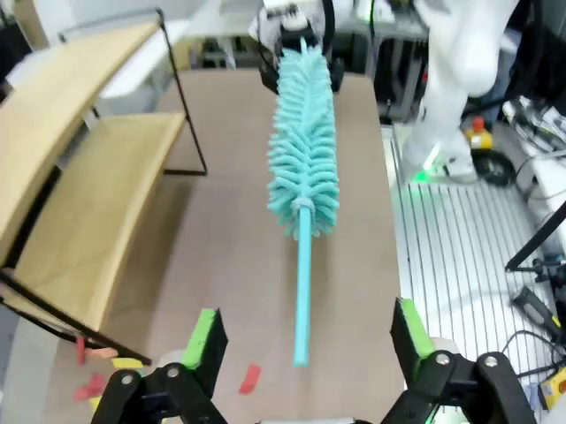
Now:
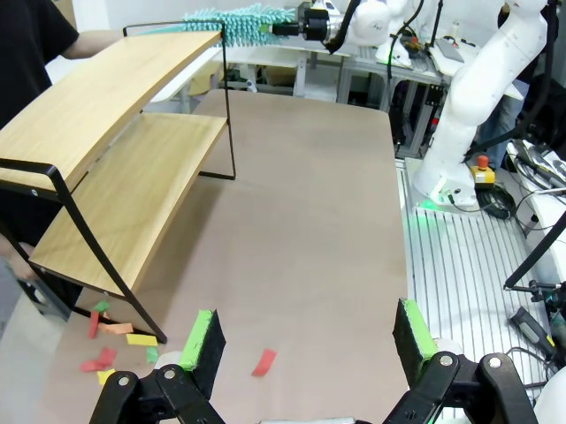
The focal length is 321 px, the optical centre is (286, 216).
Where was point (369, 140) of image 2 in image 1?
[352, 113]
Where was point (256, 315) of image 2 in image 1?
[238, 329]
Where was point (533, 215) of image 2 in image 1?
[534, 178]
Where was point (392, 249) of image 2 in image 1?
[381, 240]
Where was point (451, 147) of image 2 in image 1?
[442, 114]
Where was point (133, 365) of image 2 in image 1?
hidden
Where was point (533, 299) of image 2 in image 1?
[538, 280]
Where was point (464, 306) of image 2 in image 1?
[464, 288]
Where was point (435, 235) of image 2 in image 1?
[430, 211]
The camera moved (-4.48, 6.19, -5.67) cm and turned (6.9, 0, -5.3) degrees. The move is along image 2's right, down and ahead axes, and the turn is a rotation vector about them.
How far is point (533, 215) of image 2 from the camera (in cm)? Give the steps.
In image 1: (534, 178)
Lens distortion: too large to triangulate
Depth by eye ≈ 90.3 cm
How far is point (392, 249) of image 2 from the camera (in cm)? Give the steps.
In image 1: (381, 240)
Lens distortion: small
Without the rotation = (381, 240) rotated by (-6.9, 0, 5.3) degrees = (378, 288)
Shift in y = 288 - 249 = 39 px
Pixels from centre = 288 - 216 = 72 px
Depth = (focal length * move down - pixels from centre * move ahead) / shift = (321 * 6.19 - 72 * (-5.67)) / 39 = (1986.99 - (-408.24)) / 39 = 2395.23 / 39 = 61.4 cm
